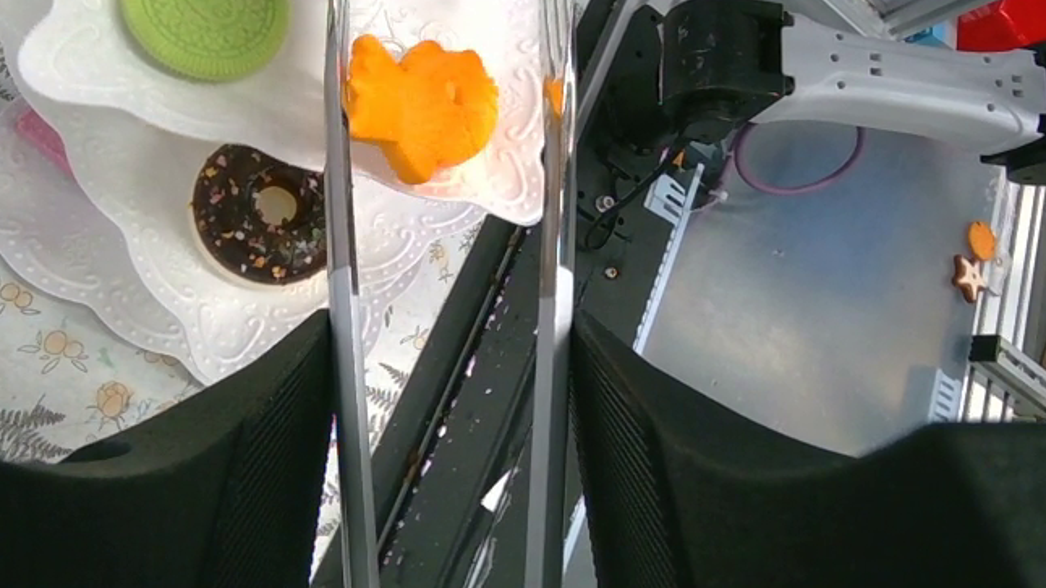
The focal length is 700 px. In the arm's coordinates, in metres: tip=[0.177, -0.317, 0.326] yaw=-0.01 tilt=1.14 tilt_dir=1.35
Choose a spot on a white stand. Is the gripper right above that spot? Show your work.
White stand: pixel (76, 44)
Spot straight below the gripper: (252, 360)
Offset right in the picture ≈ -0.084 m
Offset up in the picture ≈ 0.070 m
Picture right, in the arm's axes = (cos(yaw), sin(yaw)) = (cos(-0.01), sin(-0.01)) = (1.000, -0.010)
Picture up, in the arm's axes = (-sin(yaw), cos(yaw)) = (0.010, 1.000)
Move = offset right × picture right + offset up × picture up = -0.084 × (1.000, -0.010) + 0.070 × (0.010, 1.000) = (-0.083, 0.071) m
Goal = tip + move = (0.177, -0.317) + (-0.083, 0.071) = (0.094, -0.246) m
Length of the move = √((-0.083)² + 0.071²) = 0.109 m
Lined up (within 0.02 m)? 0.109 ≥ 0.02, so no
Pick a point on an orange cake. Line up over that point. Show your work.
Orange cake: pixel (421, 106)
Spot straight below the gripper: (252, 360)
Offset right in the picture ≈ 0.004 m
Offset up in the picture ≈ 0.063 m
Picture right, in the arm's axes = (cos(yaw), sin(yaw)) = (cos(-0.01), sin(-0.01)) = (1.000, -0.010)
Picture up, in the arm's axes = (-sin(yaw), cos(yaw)) = (0.010, 1.000)
Move = offset right × picture right + offset up × picture up = 0.004 × (1.000, -0.010) + 0.063 × (0.010, 1.000) = (0.005, 0.063) m
Goal = tip + move = (0.177, -0.317) + (0.005, 0.063) = (0.182, -0.254) m
Length of the move = √(0.005² + 0.063²) = 0.063 m
Lined up already (within 0.02 m)? 0.063 ≥ 0.02, so no
